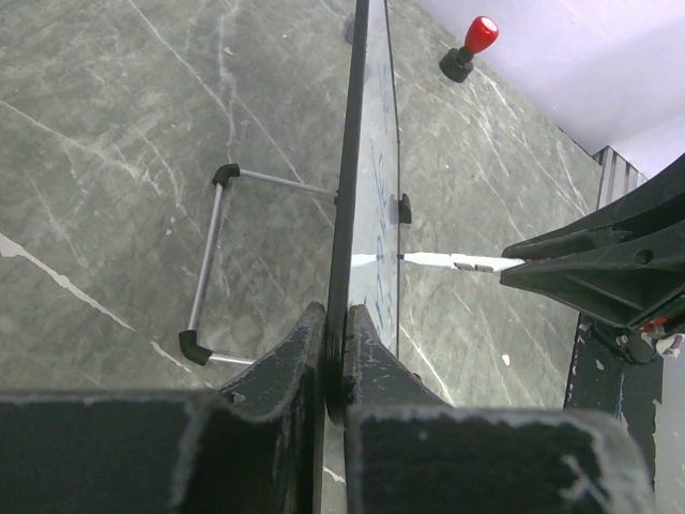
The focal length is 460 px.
Prompt: is the spot at (28,233) more distant from the lens than the spot at (507,490)
(Y/N)
Response: Y

Prompt: Estimate the true distance between the spot at (613,213) and the spot at (57,151). I need it in centimeters. Answer in a sentence.
Response: As the crow flies, the spot at (613,213) to the spot at (57,151) is 35 cm.

Prompt: Give the depth of the spot at (57,151) relative to the camera. I need it in centimeters. Answer in a sentence.
Response: The distance between the lens and the spot at (57,151) is 32 cm.

Prompt: What's the camera's distance to the spot at (217,58) (centimeters)? Answer in a sentence.
Response: The spot at (217,58) appears at a camera distance of 43 cm.

Prompt: please estimate depth for the spot at (613,213)
I need it in centimeters. Answer in a sentence.
Response: From where the picture was taken, the spot at (613,213) is about 25 cm away.

Prompt: Pick the nearer of the spot at (158,183) and the spot at (518,354). Answer in a sentence.
Response: Between the spot at (158,183) and the spot at (518,354), the one that comes first in depth is the spot at (158,183).

Prompt: How far is the spot at (518,354) to the spot at (158,183) (centimeters)? Answer in a sentence.
Response: The vector from the spot at (518,354) to the spot at (158,183) has a length of 34 cm.

